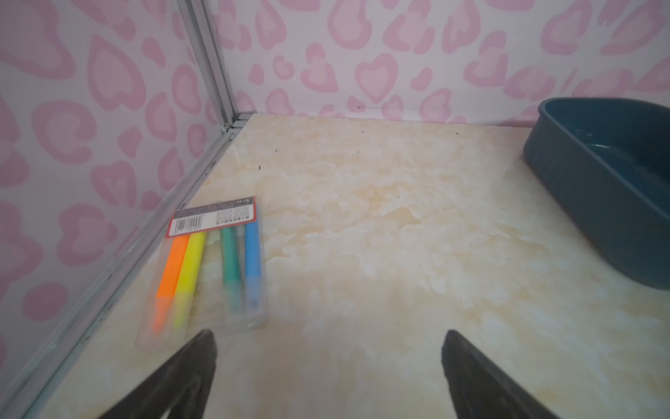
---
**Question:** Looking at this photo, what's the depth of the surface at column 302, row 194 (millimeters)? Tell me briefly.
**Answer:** It's 301 millimetres away.

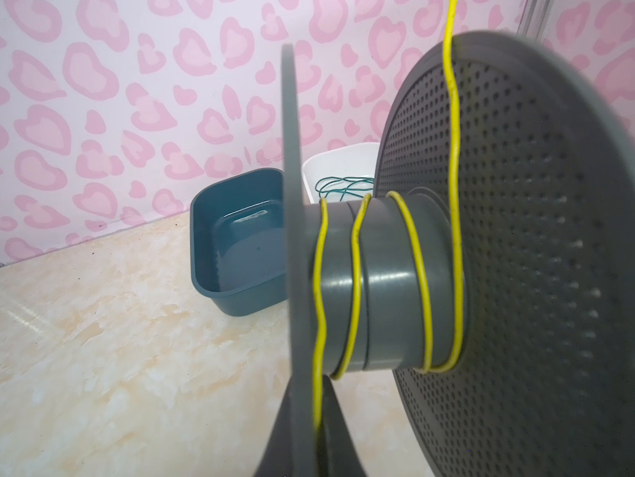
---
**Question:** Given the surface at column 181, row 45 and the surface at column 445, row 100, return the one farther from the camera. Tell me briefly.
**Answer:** The surface at column 181, row 45 sits farther back.

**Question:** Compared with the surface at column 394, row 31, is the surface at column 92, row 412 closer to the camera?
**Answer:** Yes

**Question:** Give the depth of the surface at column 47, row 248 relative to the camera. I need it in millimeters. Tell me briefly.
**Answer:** 534 millimetres from the camera.

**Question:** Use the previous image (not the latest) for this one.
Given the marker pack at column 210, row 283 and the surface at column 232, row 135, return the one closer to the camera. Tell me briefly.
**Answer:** The marker pack at column 210, row 283 is closer to the camera.

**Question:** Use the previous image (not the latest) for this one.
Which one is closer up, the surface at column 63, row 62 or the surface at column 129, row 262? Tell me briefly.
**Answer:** It's the surface at column 63, row 62.

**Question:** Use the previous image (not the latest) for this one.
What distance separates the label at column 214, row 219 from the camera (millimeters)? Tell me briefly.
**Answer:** Close to 253 millimetres.

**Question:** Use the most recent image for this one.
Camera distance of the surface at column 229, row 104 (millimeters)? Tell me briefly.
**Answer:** It's about 481 millimetres away.

